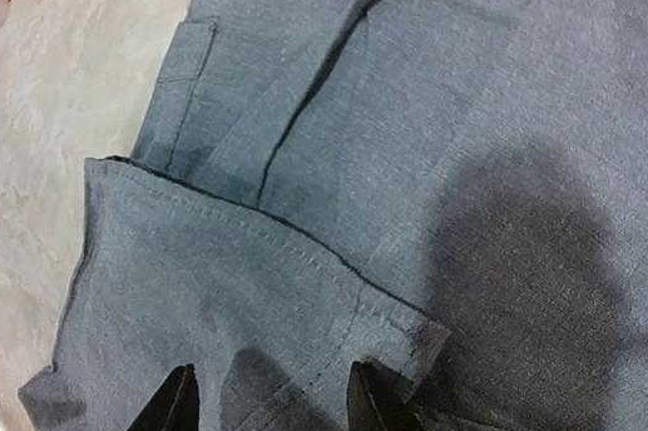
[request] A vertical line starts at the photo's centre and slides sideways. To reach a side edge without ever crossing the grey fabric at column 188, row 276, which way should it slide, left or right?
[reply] Right.
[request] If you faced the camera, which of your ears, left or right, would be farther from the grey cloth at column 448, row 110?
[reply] Right.
